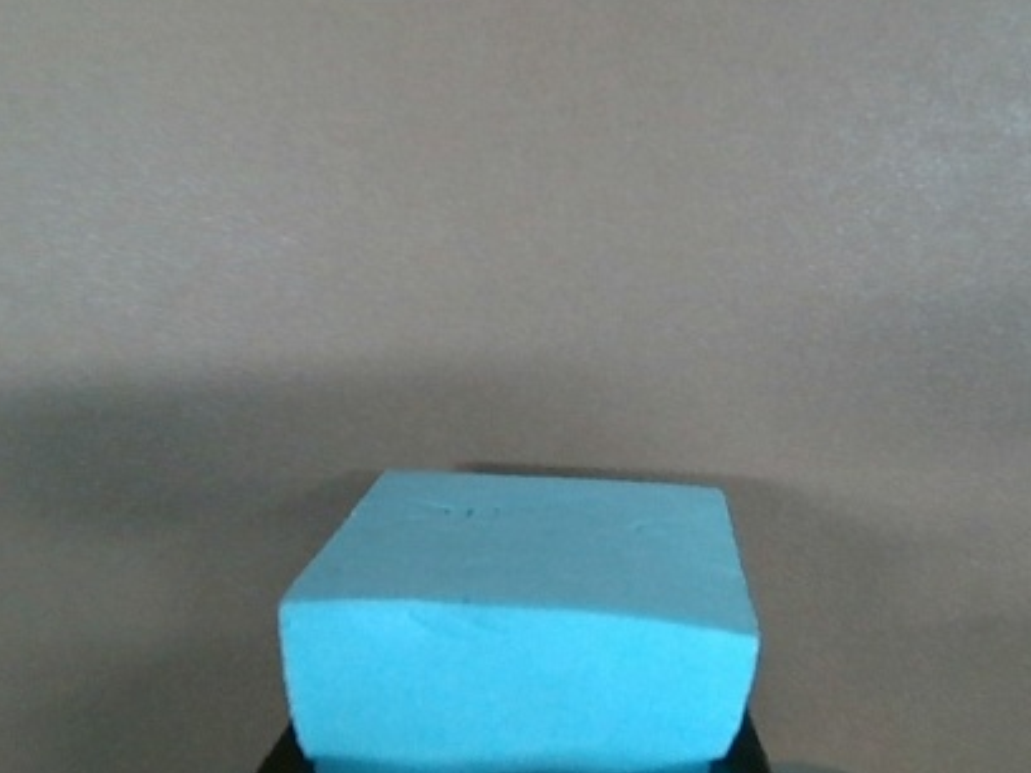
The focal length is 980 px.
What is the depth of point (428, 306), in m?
0.20
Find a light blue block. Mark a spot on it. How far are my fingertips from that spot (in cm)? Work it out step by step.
Where the fingertips would meet: at (527, 706), depth ~ 16.4 cm
Light blue block: at (488, 625), depth ~ 12.2 cm
Ahead = object depth - fingertip depth = 12.2 - 16.4 = -4.2 cm
Right of the fingertips ~ -0.2 cm
Down from the fingertips ~ -2.5 cm
Distance = sqrt(ahead**2 + right**2 + down**2) = sqrt((-4.2)**2 + (-0.2)**2 + (-2.5)**2) = 4.9 cm
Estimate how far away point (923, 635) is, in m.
0.19
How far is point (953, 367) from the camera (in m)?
0.19
